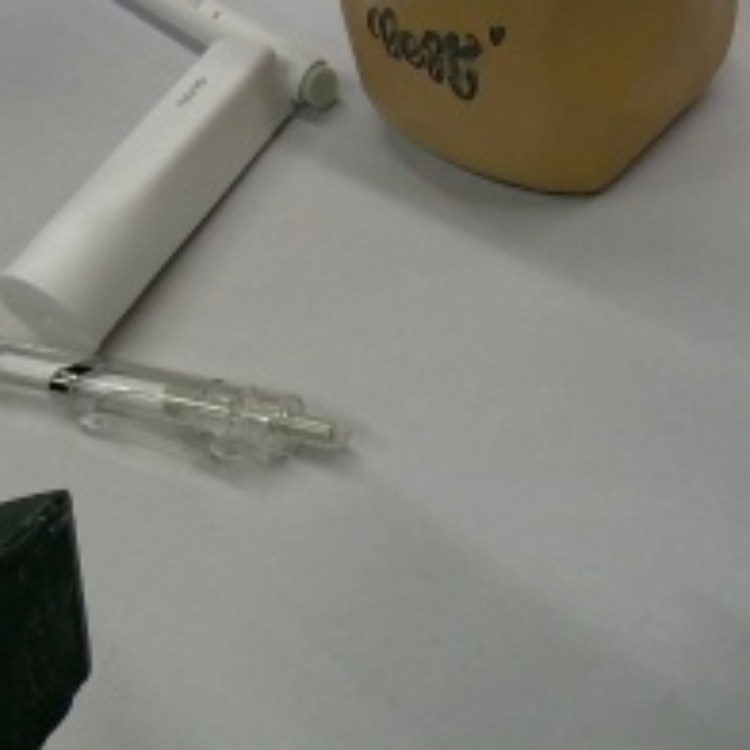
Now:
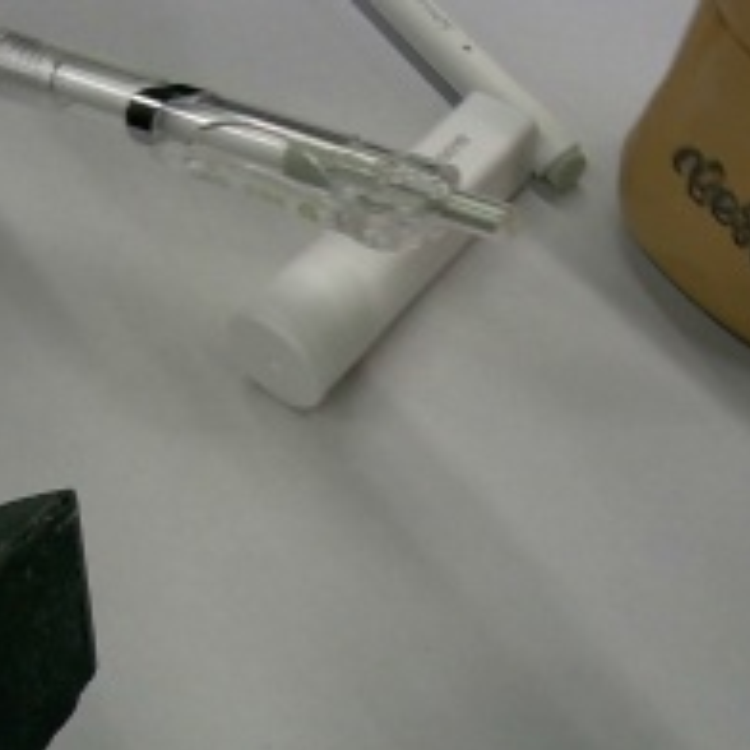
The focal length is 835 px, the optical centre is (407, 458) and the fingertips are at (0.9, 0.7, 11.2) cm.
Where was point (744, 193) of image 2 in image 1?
[416, 27]
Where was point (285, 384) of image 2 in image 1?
[59, 337]
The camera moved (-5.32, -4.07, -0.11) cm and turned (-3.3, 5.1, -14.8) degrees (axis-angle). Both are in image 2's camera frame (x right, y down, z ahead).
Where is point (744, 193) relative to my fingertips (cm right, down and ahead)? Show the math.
Match in image 1: (416, 27)
Lens distortion: small
With the camera's turn undone = (416, 27) rotated by (3.3, -5.1, 14.8) degrees = (461, -26)
Disparity in x = 461 - 744 = -283 px
Pixels from centre = 461 - 407 = 54 px
Depth = (focal length · move right - pixels from centre · move ahead) / disparity = (835 · (-5.32) - 54 · (-0.11)) / (-283) = (-4442.2 - (-5.94)) / (-283) = -4436.26 / (-283) = 15.7 cm
Right of the camera = (x - centre x) · depth / focal length = (744 - 407) · 15.7 / 835 = 6.3 cm
Down from the camera = (y - centre y) · depth / focal length = (193 - 458) · 15.7 / 835 = -5.0 cm
Offset = (right, down, depth) - fingertips = (6.3, -5.0, 15.7) - (0.9, 0.7, 11.2) = (5.4, -5.7, 4.5) cm
Between the fingers? no
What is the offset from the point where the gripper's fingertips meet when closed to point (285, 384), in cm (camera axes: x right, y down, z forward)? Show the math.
Match in image 1: (59, 337)
Lens distortion: small
With the camera's turn undone = (59, 337) rotated by (3.3, -5.1, 14.8) degrees = (16, 182)
Disparity in x = 16 - 285 = -269 px
Pixels from centre = 16 - 407 = -391 px
Depth = (focal length · move right - pixels from centre · move ahead) / disparity = (835 · (-5.32) - (-391) · (-0.11)) / (-269) = (-4442.2 - 43.01) / (-269) = -4485.21 / (-269) = 16.7 cm
Right of the camera = (x - centre x) · depth / focal length = (285 - 407) · 16.7 / 835 = -2.4 cm
Down from the camera = (y - centre y) · depth / focal length = (384 - 458) · 16.7 / 835 = -1.5 cm
Offset = (right, down, depth) - fingertips = (-2.4, -1.5, 16.7) - (0.9, 0.7, 11.2) = (-3.3, -2.2, 5.5) cm
Between the fingers? no
